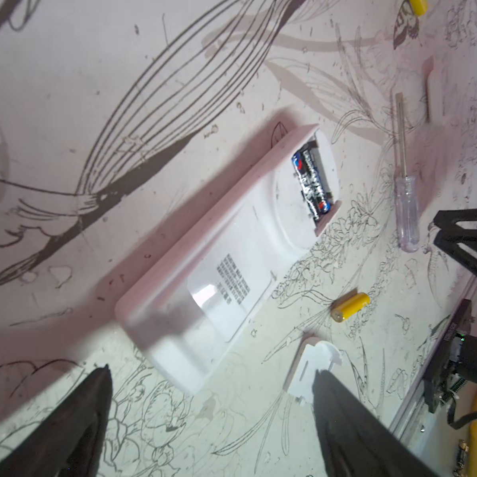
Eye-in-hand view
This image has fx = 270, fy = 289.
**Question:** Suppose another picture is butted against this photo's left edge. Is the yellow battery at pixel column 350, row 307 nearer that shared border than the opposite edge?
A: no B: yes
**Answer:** A

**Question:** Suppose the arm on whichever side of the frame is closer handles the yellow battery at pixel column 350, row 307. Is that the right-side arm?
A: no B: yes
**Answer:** B

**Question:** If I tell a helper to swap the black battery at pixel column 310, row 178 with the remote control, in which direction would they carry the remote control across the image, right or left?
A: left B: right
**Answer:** B

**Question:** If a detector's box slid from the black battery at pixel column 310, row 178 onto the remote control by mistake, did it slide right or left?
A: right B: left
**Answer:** B

